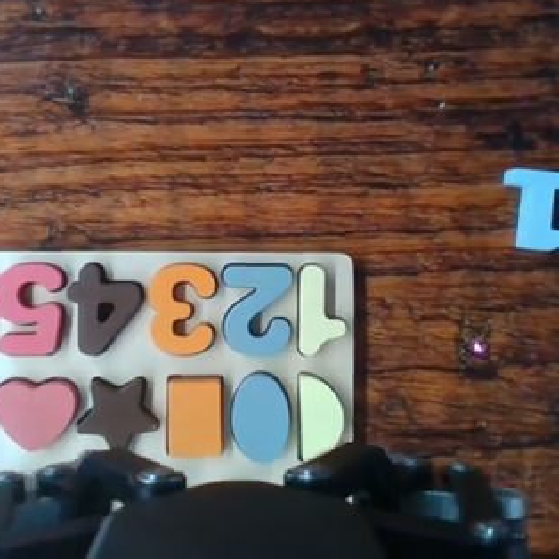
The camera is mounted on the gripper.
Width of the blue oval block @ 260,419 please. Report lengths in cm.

3.1 cm

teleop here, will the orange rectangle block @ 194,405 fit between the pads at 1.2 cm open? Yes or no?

No

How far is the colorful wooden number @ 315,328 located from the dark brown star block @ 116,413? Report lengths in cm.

11.1 cm

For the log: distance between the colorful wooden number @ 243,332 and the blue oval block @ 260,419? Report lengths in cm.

4.5 cm

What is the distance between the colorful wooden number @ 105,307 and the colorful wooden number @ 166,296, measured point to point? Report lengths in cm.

3.2 cm

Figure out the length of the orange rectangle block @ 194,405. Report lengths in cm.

4.1 cm

